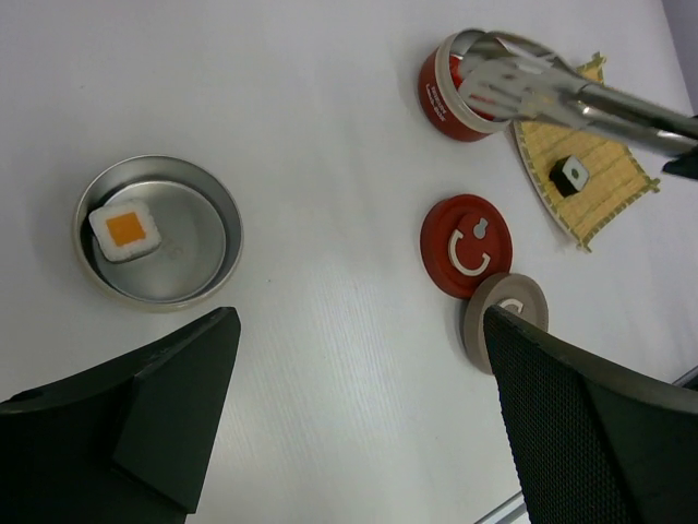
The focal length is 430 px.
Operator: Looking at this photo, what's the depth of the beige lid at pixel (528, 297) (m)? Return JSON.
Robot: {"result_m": 0.482}
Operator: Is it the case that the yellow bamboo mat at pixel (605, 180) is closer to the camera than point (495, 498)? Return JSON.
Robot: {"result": false}
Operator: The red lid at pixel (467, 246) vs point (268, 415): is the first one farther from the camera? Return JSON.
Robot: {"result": true}
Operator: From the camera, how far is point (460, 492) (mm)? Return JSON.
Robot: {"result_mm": 440}
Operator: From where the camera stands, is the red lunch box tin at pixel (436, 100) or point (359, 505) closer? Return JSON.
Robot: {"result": "point (359, 505)"}
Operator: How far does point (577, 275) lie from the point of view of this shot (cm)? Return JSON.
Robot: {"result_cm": 56.2}
